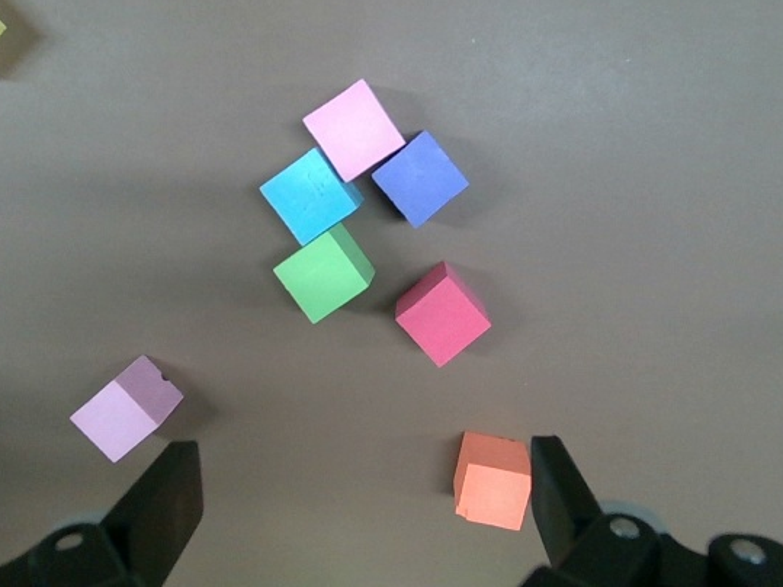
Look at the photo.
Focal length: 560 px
Question: If the matte pink foam cube @ 440,311 were in the middle of the frame, which direction, left or right, would the camera turn to put the blue block @ 308,195 there instead?
(A) left
(B) right
Answer: A

Question: Plotting raw top-origin pixel (x, y) centers on a standard y-up chart, which point sits nearer the chart's bottom, the green block @ 331,270 or the pink block @ 353,130?
(A) the pink block
(B) the green block
Answer: A

